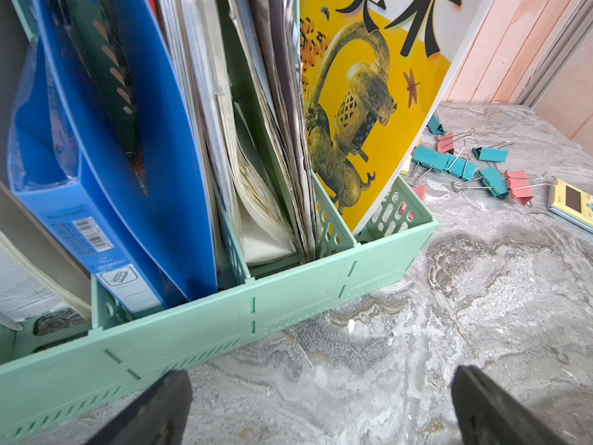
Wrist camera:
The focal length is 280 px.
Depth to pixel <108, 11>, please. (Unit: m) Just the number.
0.240
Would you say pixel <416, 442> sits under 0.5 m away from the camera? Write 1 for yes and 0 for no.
1
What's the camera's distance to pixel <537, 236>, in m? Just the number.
0.349
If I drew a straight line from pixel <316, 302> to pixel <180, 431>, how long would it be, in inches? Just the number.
5.9
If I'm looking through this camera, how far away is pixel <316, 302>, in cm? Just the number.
23.2
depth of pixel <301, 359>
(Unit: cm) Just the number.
23.2
